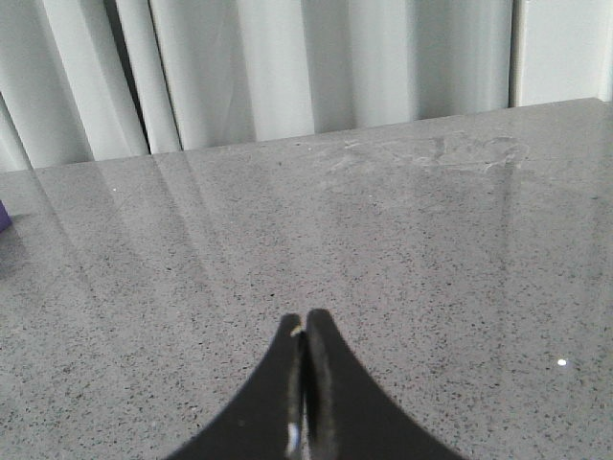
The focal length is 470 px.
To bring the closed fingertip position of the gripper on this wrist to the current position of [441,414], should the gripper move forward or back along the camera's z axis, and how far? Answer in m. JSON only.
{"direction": "forward", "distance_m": 0.167}

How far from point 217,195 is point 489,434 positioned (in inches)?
17.00

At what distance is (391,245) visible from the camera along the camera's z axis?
448mm

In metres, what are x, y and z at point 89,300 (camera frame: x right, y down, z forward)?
(-0.202, 0.077, 0.448)

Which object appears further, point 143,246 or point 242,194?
point 242,194

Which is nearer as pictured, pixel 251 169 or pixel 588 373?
pixel 588 373

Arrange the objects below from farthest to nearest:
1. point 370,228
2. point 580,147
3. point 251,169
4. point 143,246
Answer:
point 251,169 > point 580,147 > point 143,246 > point 370,228

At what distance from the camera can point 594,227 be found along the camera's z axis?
1.392ft

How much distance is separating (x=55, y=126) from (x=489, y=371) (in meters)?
0.79

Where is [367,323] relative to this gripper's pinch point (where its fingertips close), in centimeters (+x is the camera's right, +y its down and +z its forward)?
(4.6, 4.8, 24.4)

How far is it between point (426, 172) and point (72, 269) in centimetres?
41.6

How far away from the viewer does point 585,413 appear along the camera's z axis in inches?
10.61

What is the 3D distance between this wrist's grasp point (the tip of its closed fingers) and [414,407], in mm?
203

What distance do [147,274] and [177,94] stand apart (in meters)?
0.37

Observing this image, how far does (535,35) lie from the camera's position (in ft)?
2.17

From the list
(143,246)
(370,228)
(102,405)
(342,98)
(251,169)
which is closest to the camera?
(102,405)

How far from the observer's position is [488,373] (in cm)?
30.4

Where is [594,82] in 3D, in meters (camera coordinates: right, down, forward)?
(0.420, -0.196, 0.687)

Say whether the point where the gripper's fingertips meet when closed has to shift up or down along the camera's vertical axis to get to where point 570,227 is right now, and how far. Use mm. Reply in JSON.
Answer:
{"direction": "up", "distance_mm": 24}

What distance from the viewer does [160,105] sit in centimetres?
75.5

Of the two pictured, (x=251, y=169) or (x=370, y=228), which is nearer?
(x=370, y=228)

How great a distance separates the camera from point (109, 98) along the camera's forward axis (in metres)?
0.74

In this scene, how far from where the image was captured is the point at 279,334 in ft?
0.33

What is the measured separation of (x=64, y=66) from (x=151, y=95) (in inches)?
5.62

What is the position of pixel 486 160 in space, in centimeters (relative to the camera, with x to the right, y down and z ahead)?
(22.3, -7.1, 58.0)

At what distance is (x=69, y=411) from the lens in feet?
1.09

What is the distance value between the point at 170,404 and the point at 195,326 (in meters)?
0.08
